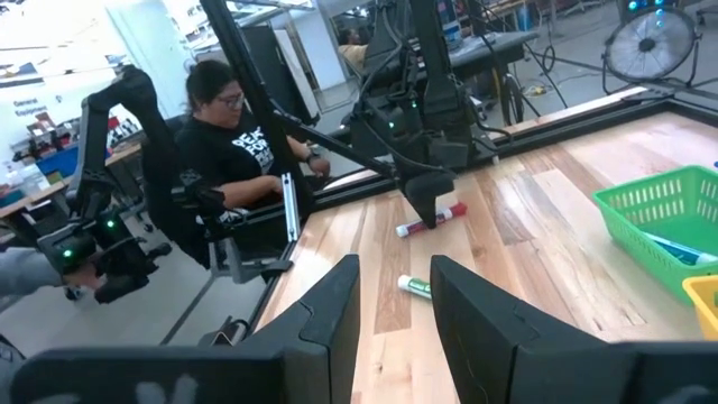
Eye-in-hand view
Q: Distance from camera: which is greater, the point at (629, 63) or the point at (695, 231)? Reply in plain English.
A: The point at (629, 63) is more distant.
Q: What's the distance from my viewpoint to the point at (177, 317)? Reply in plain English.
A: Looks like 93.1 in.
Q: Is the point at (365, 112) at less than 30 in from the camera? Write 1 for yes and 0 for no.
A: 1
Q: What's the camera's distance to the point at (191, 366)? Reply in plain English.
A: Estimated at 1.4 in.
